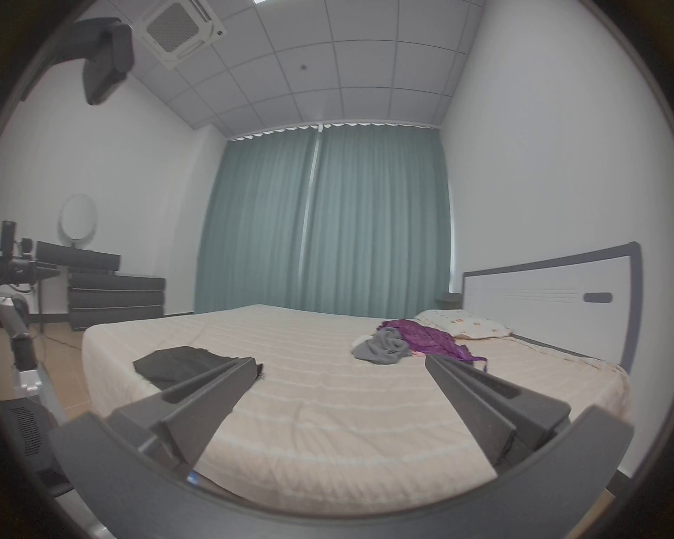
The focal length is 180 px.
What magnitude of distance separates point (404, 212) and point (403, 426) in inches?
79.01

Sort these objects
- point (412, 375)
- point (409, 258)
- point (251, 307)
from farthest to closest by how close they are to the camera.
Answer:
point (409, 258), point (251, 307), point (412, 375)

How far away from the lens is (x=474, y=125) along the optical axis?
115.8cm

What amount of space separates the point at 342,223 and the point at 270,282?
108.6 cm

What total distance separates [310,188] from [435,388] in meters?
2.223

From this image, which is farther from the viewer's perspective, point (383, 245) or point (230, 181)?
point (230, 181)

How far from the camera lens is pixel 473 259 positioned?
1.396 meters

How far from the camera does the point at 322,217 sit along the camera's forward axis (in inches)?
80.79

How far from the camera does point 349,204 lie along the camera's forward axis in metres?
2.021

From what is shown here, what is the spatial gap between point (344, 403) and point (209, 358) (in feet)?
1.341

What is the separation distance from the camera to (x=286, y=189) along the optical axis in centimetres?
215.4

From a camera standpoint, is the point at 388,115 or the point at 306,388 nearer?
the point at 306,388

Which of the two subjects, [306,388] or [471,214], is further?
[471,214]

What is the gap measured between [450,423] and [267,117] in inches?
130.11

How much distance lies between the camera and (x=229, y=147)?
2416 mm

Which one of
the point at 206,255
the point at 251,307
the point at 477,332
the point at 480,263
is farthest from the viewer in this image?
the point at 206,255

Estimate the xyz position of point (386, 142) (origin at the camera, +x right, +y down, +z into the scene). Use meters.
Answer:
(0.652, -1.668, 2.039)

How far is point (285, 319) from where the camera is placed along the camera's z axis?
1.258 m

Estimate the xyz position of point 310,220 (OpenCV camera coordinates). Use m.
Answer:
(-0.306, -0.571, 2.070)

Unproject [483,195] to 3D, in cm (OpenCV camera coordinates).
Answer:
(124.8, -62.9, 121.5)

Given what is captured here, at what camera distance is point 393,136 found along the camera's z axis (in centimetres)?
203.6

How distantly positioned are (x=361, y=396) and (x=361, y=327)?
2.606 ft

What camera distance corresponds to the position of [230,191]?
2.295m
